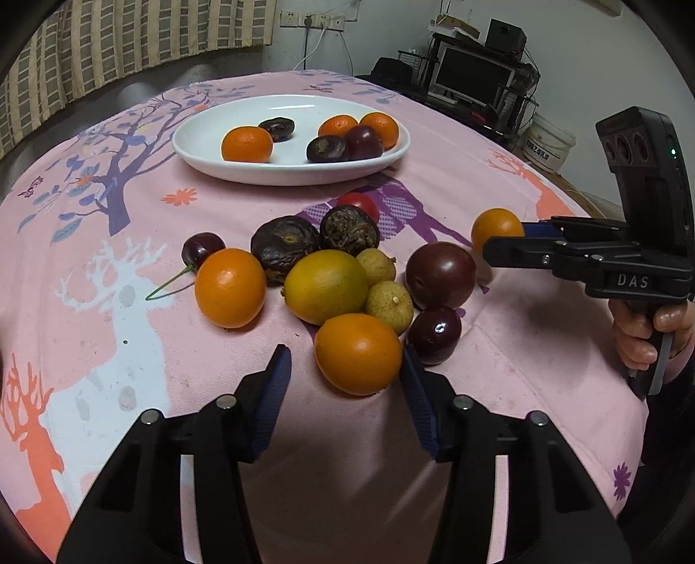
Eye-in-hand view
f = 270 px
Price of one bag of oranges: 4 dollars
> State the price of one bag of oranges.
4 dollars
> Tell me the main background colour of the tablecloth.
The tablecloth is mainly pink.
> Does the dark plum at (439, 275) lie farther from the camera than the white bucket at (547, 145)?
Nope.
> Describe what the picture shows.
Assorted fruit sits on a patterned tablecloth and a plate, while a hand holds a black gripper at the right and another gripper's jaws reach in from the bottom.
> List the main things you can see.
Fruit, plate, table, tablecloth, two grippers, hand, monitor, bucket, curtain
